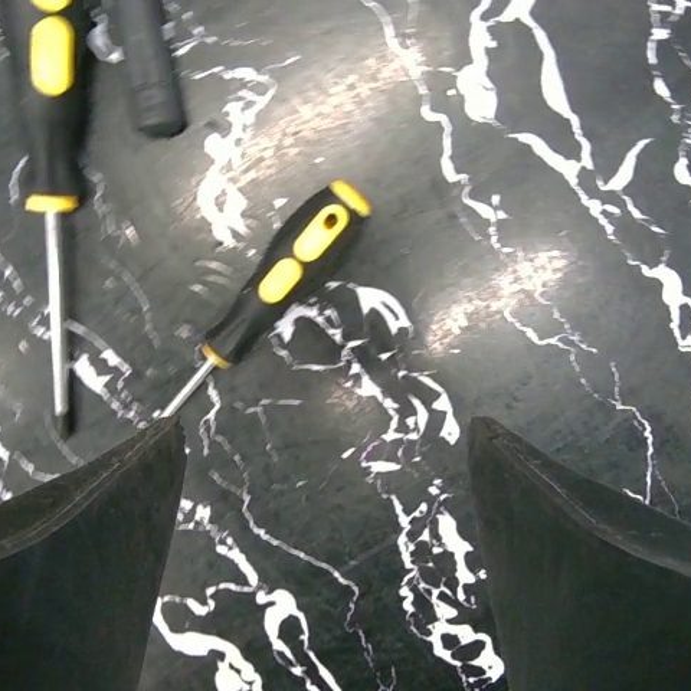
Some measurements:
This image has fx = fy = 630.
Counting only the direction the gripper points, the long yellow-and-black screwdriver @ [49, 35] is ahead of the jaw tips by 5.4 inches.
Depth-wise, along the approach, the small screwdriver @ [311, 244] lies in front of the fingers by 3.6 inches.
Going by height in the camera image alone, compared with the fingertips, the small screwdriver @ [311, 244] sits higher.
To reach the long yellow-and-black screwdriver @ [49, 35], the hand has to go left.
